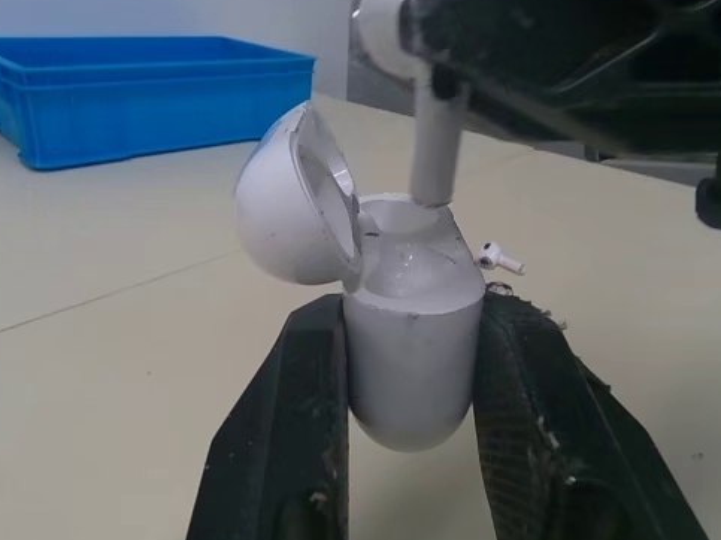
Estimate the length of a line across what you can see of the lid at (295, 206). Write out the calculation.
Physical size ~ 2.5 cm
Edges: (290, 110), (300, 284)
Size in the image = sqrt((300 - 290)**2 + (284 - 110)**2) = 174 px
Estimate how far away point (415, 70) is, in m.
0.077
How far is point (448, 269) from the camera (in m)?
0.083
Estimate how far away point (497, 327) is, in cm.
8.1
